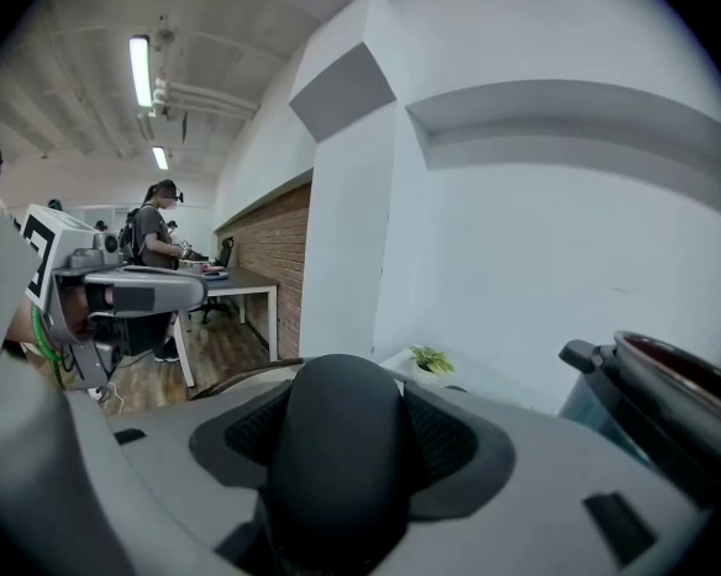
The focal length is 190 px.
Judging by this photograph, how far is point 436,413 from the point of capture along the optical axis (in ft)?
0.236

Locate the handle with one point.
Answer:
(580, 355)

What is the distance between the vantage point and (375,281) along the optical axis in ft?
1.598

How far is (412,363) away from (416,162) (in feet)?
1.822

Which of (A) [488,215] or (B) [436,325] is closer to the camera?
(A) [488,215]

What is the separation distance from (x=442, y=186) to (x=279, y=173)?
102.0 centimetres

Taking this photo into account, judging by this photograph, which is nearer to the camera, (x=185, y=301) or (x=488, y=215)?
(x=185, y=301)

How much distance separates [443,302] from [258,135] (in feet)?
7.331

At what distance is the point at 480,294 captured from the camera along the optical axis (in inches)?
18.76

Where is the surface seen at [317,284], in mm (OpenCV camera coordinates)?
(-157, -14, 677)

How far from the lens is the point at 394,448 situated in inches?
2.93

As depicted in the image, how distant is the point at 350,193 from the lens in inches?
21.27

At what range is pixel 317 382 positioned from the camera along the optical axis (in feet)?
0.315

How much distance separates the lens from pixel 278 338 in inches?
57.46

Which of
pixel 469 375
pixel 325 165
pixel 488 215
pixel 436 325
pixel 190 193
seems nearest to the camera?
pixel 469 375

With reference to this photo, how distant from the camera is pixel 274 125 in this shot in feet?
3.762

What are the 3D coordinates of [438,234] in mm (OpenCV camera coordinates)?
(244, -165, 550)

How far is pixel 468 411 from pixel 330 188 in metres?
0.693
